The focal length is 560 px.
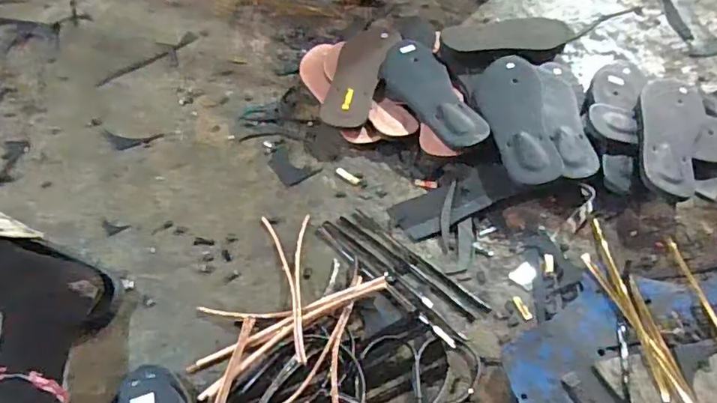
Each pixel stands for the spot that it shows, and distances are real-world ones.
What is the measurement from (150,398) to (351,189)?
1.240ft

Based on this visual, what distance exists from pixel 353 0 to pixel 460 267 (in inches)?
24.28

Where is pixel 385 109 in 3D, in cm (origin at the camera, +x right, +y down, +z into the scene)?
(4.2, -14.4, 87.5)

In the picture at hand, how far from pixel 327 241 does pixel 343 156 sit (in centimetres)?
16.0

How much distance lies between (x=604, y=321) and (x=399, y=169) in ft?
1.119

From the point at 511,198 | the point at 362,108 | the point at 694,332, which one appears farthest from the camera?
the point at 362,108

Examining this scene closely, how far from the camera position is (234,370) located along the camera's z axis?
2.060 feet

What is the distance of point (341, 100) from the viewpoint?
0.873 meters

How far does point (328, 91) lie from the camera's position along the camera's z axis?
889 mm

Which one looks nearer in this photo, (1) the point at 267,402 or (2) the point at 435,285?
(1) the point at 267,402

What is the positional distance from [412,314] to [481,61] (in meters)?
0.447

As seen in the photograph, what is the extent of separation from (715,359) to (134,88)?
909 mm

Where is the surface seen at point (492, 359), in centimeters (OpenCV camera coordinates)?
(15.3, 18.1, 63.9)

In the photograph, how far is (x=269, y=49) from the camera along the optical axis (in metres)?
1.012

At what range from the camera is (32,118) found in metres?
0.886

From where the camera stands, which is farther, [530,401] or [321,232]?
[321,232]

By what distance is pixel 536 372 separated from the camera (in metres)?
0.613

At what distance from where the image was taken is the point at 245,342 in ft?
2.109

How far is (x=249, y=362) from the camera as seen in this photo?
63.2cm

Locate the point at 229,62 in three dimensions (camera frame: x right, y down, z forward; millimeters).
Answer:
(-225, -242, 973)

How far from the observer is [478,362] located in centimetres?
64.0

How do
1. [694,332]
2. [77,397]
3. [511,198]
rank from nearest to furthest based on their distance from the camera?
[77,397] < [694,332] < [511,198]
